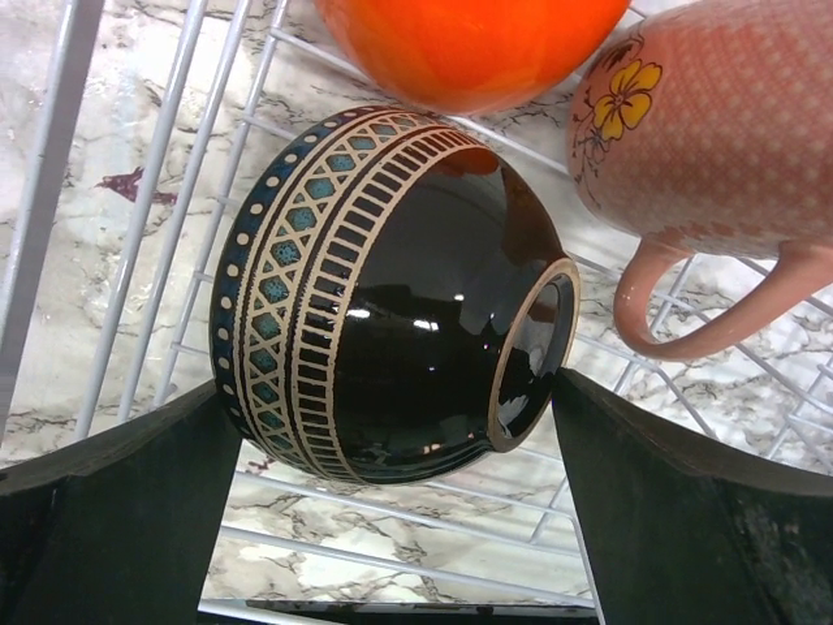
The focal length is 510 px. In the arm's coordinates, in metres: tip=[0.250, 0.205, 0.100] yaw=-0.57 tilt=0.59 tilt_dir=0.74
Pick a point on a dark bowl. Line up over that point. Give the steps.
Dark bowl: at (378, 300)
Spot straight below the gripper: (399, 382)
Offset right in the image ≈ -0.008 m
Offset up in the image ≈ 0.036 m
Image right, in the arm's axes = (cos(yaw), sin(yaw)) = (cos(-0.57), sin(-0.57)) = (0.842, -0.540)
Image up, in the arm's axes = (-sin(yaw), cos(yaw)) = (0.540, 0.842)
Move = offset right × image right + offset up × image up = -0.008 × (0.842, -0.540) + 0.036 × (0.540, 0.842) = (0.013, 0.035) m
New position = tip + move = (0.250, 0.205) + (0.013, 0.035) = (0.263, 0.240) m
Length of the move = √(0.013² + 0.035²) = 0.037 m
Already lined up (within 0.02 m)? 0.037 ≥ 0.02, so no
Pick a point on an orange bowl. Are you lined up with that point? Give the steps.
Orange bowl: at (469, 46)
Spot straight below the gripper: (399, 382)
Offset right in the image ≈ 0.024 m
Offset up in the image ≈ 0.092 m
Image right, in the arm's axes = (cos(yaw), sin(yaw)) = (cos(-0.57), sin(-0.57)) = (0.842, -0.540)
Image up, in the arm's axes = (-sin(yaw), cos(yaw)) = (0.540, 0.842)
Move = offset right × image right + offset up × image up = 0.024 × (0.842, -0.540) + 0.092 × (0.540, 0.842) = (0.070, 0.065) m
New position = tip + move = (0.250, 0.205) + (0.070, 0.065) = (0.320, 0.270) m
Length of the move = √(0.070² + 0.065²) = 0.096 m
Lined up (within 0.02 m)? 0.096 ≥ 0.02, so no
